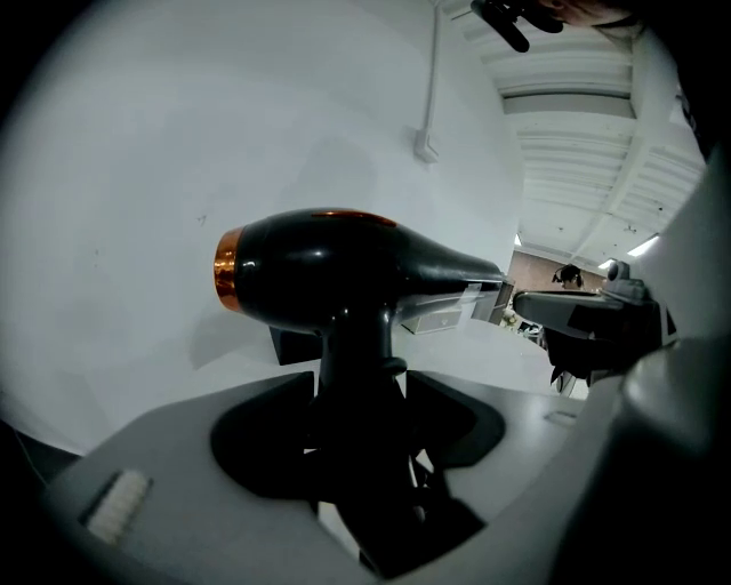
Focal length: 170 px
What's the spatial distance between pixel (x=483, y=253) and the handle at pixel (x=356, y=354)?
50.7 in.
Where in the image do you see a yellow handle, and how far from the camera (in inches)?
I can't find the yellow handle in this picture.
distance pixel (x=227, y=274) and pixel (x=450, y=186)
31.1 in.
